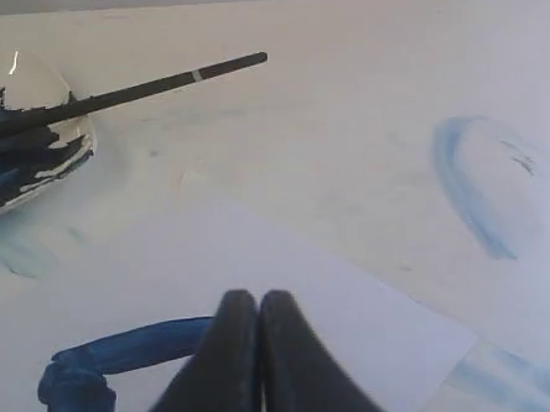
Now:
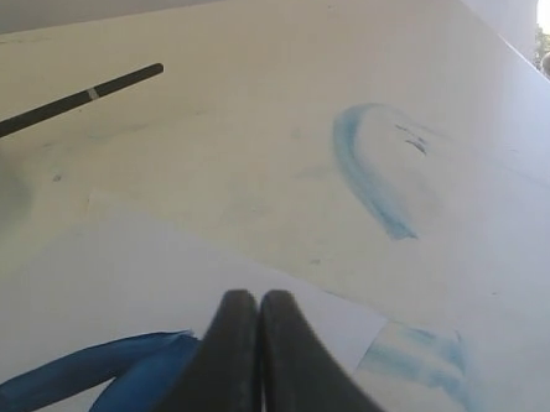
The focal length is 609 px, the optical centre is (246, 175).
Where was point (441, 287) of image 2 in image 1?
[540, 315]
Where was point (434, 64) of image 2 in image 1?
[548, 82]
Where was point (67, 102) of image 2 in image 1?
[171, 81]
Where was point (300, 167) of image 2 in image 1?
[396, 172]
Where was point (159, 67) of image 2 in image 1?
[262, 56]
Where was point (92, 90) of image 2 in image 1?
[196, 72]
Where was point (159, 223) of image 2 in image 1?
[249, 209]
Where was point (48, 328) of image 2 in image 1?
[137, 296]
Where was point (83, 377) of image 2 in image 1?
[167, 348]
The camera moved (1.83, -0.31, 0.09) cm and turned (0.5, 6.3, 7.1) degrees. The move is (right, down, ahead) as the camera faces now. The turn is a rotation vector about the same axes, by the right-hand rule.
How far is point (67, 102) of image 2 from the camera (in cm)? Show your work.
Match in image 1: (171, 81)
Lens distortion: small
Corrected for the turn = (171, 81) rotated by (-0.5, -6.3, -7.1) degrees = (91, 99)
Shift in x = 91 - 67 = 24 px
Pixels from centre = 91 - 246 = -155 px
Depth = (focal length * move right - pixels from centre * move ahead) / shift = (609 * 1.83 - (-155) * 0.09) / 24 = (1114.47 - (-13.95)) / 24 = 1128.42 / 24 = 47.0 cm
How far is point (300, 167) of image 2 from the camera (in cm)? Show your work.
Match in image 1: (396, 172)
Lens distortion: small
Corrected for the turn = (396, 172) rotated by (-0.5, -6.3, -7.1) degrees = (326, 163)
Shift in x = 326 - 300 = 26 px
Pixels from centre = 326 - 246 = 80 px
Depth = (focal length * move right - pixels from centre * move ahead) / shift = (609 * 1.83 - 80 * 0.09) / 26 = (1114.47 - 7.2) / 26 = 1107.27 / 26 = 42.6 cm
